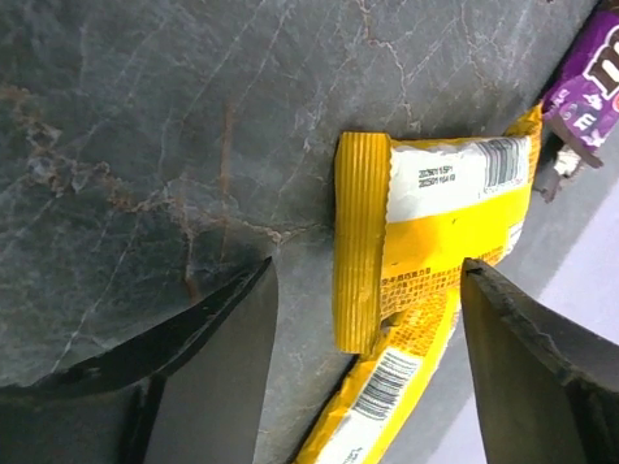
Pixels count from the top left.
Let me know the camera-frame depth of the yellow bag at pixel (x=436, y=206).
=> 0.162 m
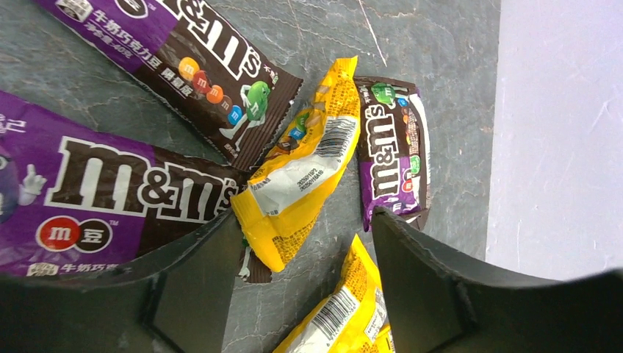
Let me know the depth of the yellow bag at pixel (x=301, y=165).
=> 0.148 m
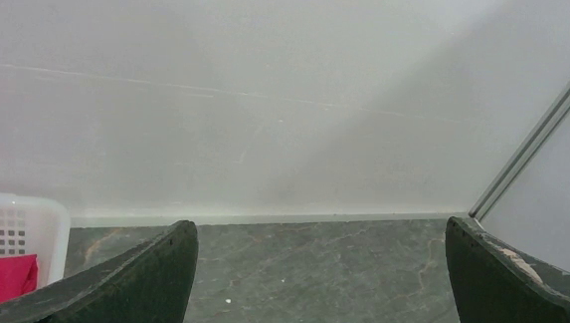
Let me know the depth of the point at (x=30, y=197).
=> 0.544 m
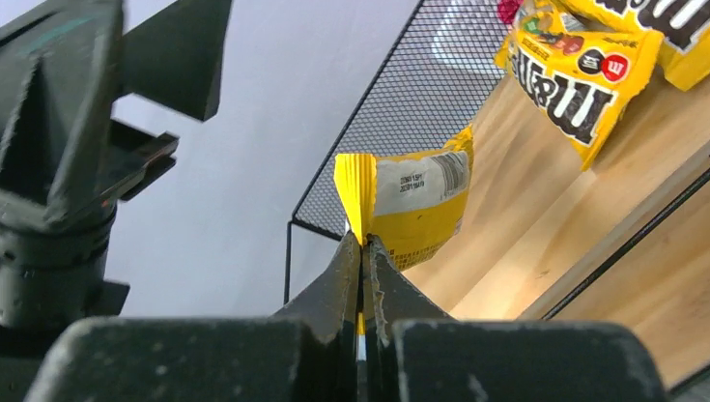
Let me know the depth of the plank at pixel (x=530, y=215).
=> 0.227 m
